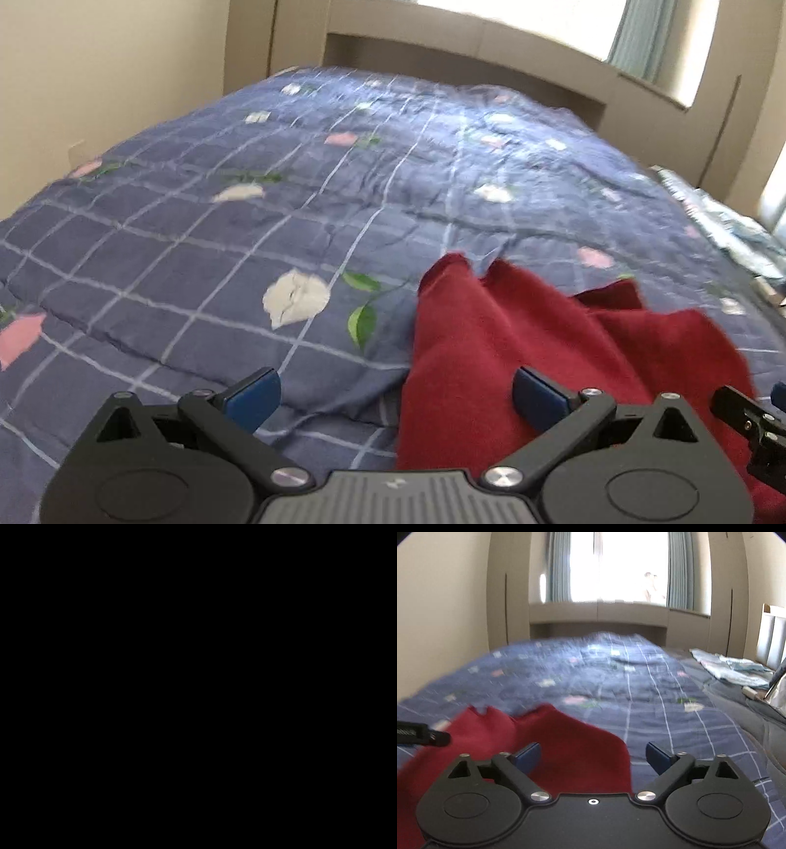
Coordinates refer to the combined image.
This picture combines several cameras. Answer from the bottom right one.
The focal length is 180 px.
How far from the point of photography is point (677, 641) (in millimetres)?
1597

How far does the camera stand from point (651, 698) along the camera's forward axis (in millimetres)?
382

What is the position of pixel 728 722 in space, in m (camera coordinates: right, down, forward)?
(0.253, 0.044, 0.272)

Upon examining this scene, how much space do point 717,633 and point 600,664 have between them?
1.644 metres

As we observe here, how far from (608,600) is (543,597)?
2.905ft

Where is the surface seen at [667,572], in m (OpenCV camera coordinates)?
(0.887, -1.539, 1.674)

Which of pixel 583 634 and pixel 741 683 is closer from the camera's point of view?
pixel 741 683

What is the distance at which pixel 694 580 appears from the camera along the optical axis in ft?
5.300

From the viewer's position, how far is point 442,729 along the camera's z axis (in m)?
0.261

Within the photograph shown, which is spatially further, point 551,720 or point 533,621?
point 533,621

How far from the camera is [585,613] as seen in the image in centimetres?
159.6

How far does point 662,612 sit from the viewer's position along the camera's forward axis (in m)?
1.502

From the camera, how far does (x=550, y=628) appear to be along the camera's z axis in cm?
192.3

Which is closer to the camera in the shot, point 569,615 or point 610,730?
point 610,730

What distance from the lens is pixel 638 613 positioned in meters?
1.542

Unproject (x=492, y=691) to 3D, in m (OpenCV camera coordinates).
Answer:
(-0.270, -0.019, 0.430)

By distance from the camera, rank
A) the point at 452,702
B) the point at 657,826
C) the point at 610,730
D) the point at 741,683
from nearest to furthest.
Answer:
the point at 657,826 < the point at 610,730 < the point at 452,702 < the point at 741,683

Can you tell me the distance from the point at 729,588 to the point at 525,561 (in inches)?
84.15

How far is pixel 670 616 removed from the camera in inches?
59.39

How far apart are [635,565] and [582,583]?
71.8 cm

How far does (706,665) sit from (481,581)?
2.170m

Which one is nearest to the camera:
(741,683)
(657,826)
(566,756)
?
(657,826)

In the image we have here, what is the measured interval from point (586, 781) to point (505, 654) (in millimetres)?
874
